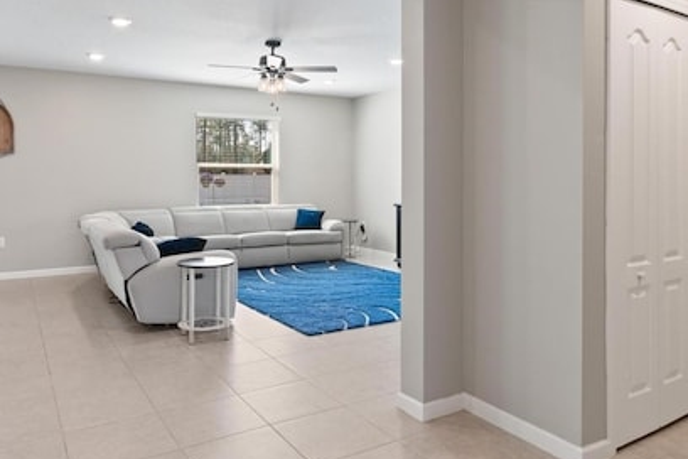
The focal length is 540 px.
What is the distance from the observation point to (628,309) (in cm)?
270

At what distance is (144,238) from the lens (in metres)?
4.61

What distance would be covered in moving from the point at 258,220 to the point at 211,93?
202 cm

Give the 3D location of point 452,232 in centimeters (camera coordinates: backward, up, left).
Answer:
(-300, -1, -59)

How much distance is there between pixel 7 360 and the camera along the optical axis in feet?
12.5

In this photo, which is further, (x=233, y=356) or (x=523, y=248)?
(x=233, y=356)

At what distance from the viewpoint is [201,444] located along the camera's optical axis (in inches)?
107

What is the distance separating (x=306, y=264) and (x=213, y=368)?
14.1 ft

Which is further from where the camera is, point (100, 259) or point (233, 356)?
point (100, 259)

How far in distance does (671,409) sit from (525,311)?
97cm

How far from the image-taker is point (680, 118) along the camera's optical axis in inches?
113

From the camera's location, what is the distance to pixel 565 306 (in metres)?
2.56

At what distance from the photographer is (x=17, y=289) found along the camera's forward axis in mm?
6121

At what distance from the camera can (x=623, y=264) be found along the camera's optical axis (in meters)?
2.65

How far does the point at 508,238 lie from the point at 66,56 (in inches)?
217

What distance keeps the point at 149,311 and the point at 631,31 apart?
13.0ft

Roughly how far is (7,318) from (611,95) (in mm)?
5111

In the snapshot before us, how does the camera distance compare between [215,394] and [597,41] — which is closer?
[597,41]

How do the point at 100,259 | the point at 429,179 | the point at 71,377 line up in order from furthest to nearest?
the point at 100,259 → the point at 71,377 → the point at 429,179

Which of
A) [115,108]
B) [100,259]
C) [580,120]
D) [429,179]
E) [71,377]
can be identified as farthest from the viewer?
[115,108]

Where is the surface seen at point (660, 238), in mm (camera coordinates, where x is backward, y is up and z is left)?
(-2833, -37, -1596)

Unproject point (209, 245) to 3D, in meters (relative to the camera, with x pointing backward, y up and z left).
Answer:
(-7.23, -0.20, 1.79)

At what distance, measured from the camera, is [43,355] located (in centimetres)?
395
